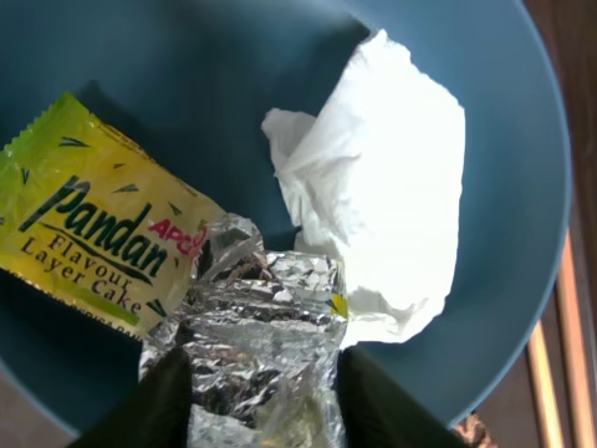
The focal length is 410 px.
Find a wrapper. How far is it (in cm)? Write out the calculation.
Pixel: (72, 210)
Endpoints: (37, 287), (141, 150)
Apparent size = √((141 − 37)² + (287 − 150)²) = 172 px
Actual size ≈ 5.4 cm
Distance = focal length × actual size / apparent size = 410 × 5.4 / 172 = 12.9 cm
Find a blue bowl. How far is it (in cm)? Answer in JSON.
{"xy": [180, 67], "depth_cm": 16.2}
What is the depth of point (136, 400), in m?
0.067
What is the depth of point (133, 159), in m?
0.136
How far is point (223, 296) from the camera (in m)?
0.119
